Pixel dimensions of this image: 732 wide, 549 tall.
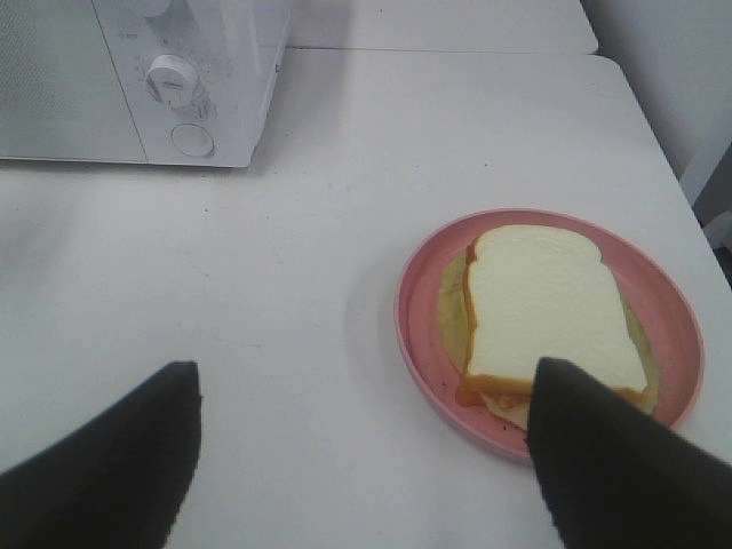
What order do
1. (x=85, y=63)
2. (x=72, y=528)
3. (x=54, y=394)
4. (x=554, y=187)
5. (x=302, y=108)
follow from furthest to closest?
(x=302, y=108) > (x=554, y=187) > (x=85, y=63) > (x=54, y=394) > (x=72, y=528)

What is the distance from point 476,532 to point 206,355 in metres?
0.212

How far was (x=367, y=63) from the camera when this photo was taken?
0.674 m

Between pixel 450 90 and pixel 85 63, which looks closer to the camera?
pixel 85 63

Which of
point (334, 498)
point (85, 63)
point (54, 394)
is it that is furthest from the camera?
point (85, 63)

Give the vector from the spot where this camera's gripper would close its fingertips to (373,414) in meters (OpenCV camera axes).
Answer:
(0.005, 0.075, 0.258)

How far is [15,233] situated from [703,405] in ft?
1.782

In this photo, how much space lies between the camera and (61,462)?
7.8 centimetres

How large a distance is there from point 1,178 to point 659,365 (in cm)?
57.3

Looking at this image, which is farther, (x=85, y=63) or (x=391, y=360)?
(x=85, y=63)

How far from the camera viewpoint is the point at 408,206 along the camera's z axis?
0.513m

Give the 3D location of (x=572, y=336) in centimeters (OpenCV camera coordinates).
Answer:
(13.1, 5.3, 36.2)

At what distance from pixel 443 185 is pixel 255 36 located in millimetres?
217

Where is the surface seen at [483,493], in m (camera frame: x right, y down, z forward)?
(0.071, 0.144, 0.345)

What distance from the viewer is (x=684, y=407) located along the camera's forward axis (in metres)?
0.351

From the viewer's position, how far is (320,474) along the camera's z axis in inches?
13.86

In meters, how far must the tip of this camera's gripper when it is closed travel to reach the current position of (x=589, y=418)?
0.045

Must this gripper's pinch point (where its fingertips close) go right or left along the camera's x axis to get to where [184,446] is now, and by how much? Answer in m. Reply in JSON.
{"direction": "left", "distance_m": 0.034}

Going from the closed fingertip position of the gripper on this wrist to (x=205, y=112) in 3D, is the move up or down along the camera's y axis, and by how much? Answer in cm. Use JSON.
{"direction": "up", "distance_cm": 14.9}

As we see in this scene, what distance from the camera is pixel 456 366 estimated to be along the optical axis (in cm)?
38.9

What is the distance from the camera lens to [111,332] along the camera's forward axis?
0.422m

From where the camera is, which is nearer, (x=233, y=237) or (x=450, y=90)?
(x=233, y=237)

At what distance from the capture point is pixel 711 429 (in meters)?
0.373

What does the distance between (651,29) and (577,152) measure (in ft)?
0.668

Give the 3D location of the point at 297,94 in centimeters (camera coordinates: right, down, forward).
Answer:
(-7.4, -17.5, 63.0)

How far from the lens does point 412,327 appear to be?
413 mm
